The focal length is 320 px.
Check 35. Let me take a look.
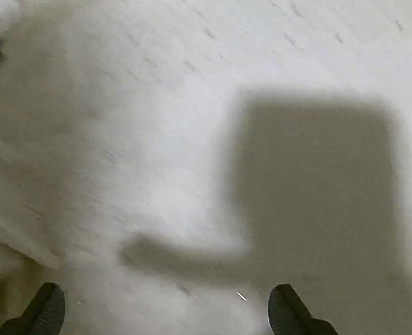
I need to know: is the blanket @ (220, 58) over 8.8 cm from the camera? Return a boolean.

True

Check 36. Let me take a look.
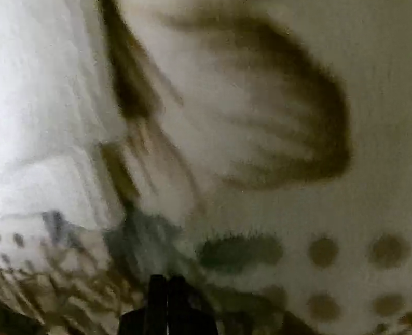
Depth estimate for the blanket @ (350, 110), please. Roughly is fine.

8 cm

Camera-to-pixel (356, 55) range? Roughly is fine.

7 cm

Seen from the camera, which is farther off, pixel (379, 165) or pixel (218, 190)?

Pixel (218, 190)

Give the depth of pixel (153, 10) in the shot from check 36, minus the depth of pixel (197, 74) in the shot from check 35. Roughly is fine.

-8 cm

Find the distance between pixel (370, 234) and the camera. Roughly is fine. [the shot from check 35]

14 cm

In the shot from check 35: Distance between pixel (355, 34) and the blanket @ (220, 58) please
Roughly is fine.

8 cm

